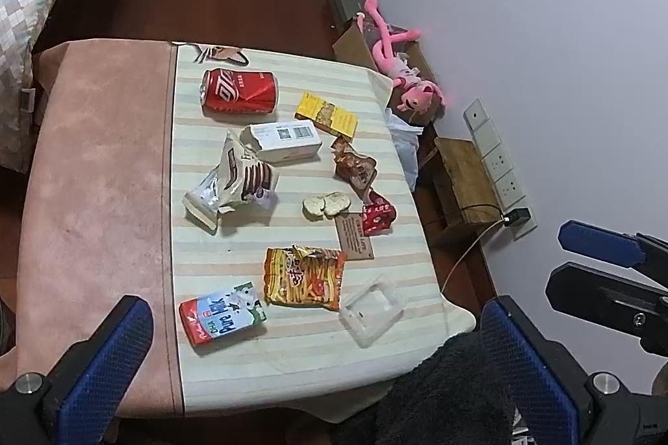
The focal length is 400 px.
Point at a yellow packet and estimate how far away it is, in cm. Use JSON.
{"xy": [327, 114], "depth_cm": 64.4}
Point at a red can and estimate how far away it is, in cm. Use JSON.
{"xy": [239, 91], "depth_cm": 55.4}
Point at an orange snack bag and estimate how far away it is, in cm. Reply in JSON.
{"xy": [304, 278], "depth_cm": 47.7}
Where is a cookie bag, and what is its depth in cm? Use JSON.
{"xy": [234, 185], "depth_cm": 47.7}
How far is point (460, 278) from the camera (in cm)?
111.1
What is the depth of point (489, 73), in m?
1.083
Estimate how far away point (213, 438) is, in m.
0.690
